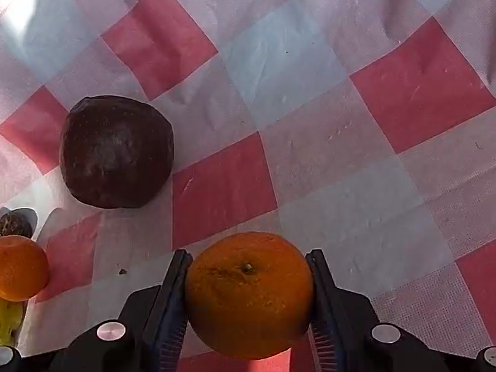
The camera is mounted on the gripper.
Query: Which side of the small orange located at (251, 286), left or right from the camera's view, is farther from the dark brown round fruit located at (118, 145) for a hand to reach in?
Result: right
Query: On the horizontal interval spanning the centers of the small orange located at (251, 286) and the dark brown round fruit located at (118, 145), which end, right or left, is the small orange located at (251, 286) at?
Result: right
Query: Cropping in from just one edge, from which edge, top or bottom, would the small orange located at (251, 286) survive longer than the dark brown round fruit located at (118, 145)?
Result: top
Query: To stretch a string straight from the camera to one object, which needs the shorter string, the dark brown round fruit located at (118, 145) or the small orange located at (251, 286)?
Result: the small orange
